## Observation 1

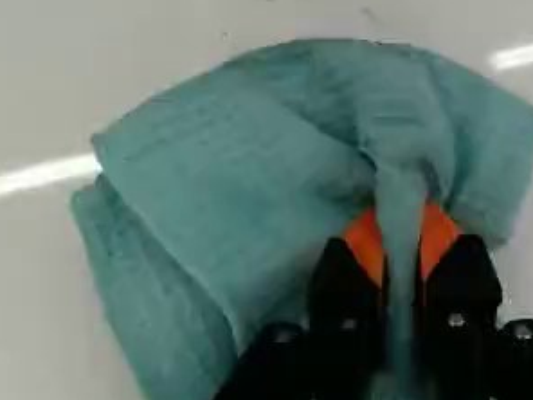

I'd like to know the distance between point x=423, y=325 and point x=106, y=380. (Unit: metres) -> 0.168
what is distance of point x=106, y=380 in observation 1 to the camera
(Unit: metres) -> 0.236
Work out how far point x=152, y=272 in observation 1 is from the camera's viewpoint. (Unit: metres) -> 0.199
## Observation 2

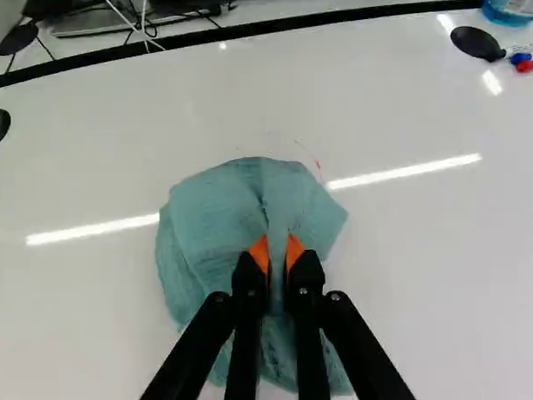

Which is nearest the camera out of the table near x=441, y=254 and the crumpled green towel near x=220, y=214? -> crumpled green towel
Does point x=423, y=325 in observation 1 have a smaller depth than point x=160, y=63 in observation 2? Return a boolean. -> True
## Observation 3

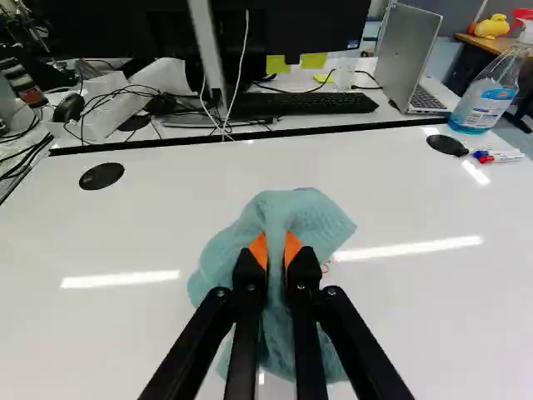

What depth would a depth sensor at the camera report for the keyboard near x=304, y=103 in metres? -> 0.572
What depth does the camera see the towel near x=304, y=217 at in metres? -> 0.195
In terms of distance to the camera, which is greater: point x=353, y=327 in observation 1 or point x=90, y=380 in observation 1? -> point x=90, y=380 in observation 1
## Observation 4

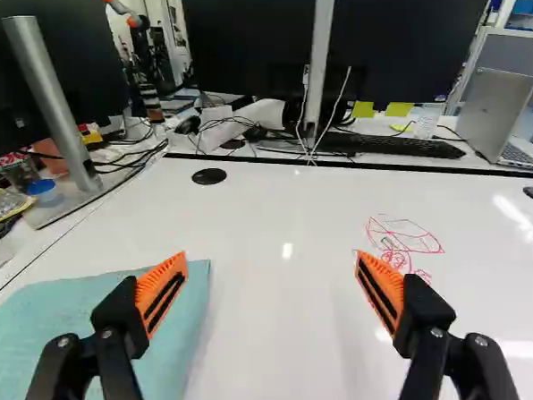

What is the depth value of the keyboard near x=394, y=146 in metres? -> 0.648
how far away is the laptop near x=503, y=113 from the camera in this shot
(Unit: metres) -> 0.572
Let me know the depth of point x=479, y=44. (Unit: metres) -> 1.686
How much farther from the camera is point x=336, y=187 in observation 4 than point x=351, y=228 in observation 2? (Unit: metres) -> 0.279
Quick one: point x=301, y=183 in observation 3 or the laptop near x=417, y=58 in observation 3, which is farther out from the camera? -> laptop near x=417, y=58 in observation 3
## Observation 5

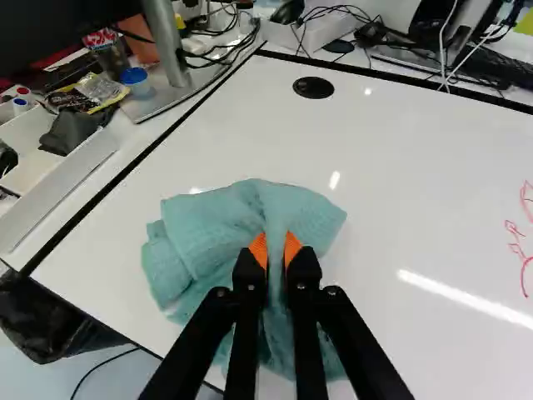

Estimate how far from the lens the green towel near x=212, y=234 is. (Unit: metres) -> 0.182
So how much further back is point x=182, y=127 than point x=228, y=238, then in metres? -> 0.131
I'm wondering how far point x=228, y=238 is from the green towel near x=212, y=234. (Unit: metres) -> 0.014
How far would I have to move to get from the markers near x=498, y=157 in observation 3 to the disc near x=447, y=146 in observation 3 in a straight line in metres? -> 0.105
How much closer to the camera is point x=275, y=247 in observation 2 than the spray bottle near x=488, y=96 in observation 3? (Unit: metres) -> 0.309
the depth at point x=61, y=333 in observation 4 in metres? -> 0.225
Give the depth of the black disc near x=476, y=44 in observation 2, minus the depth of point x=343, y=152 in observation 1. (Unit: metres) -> 0.171
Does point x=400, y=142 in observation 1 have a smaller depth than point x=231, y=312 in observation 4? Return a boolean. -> True
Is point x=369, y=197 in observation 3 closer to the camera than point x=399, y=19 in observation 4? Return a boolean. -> True
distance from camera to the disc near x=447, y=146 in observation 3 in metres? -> 0.495
